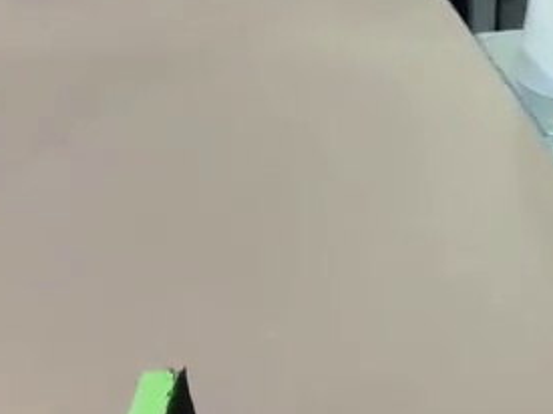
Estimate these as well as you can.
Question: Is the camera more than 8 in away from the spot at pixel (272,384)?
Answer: Yes.

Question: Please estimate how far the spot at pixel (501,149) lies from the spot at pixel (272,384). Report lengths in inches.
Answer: 9.0 in.

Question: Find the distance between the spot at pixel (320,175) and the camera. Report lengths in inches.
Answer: 17.7 in.

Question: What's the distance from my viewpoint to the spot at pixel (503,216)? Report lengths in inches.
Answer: 15.9 in.

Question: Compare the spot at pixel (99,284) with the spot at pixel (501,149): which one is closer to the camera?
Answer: The spot at pixel (99,284).

